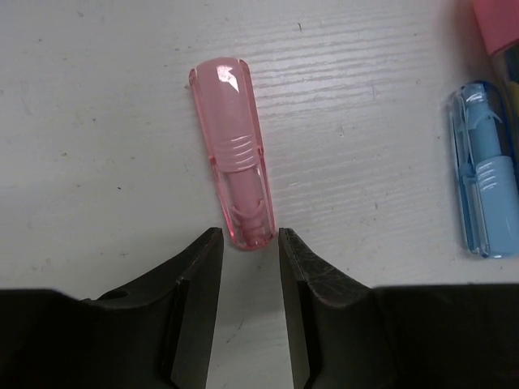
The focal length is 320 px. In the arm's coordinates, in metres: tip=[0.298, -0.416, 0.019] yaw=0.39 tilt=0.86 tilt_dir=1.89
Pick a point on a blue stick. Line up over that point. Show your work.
Blue stick: pixel (484, 174)
Going straight down, the gripper lands at: (249, 233)
Gap right in the image ≈ 0.108 m
Gap up in the image ≈ 0.027 m
Image right, in the arm's axes = (cos(yaw), sin(yaw)) = (cos(0.39), sin(0.39)) = (0.925, 0.380)
Image up, in the arm's axes = (-sin(yaw), cos(yaw)) = (-0.380, 0.925)
Move = gap right × image right + gap up × image up = 0.108 × (0.925, 0.380) + 0.027 × (-0.380, 0.925) = (0.090, 0.066) m
Target = tip + move = (0.298, -0.416) + (0.090, 0.066) = (0.388, -0.350) m
Length of the move = √(0.090² + 0.066²) = 0.112 m
Lined up already (within 0.02 m)? 0.112 ≥ 0.02, so no
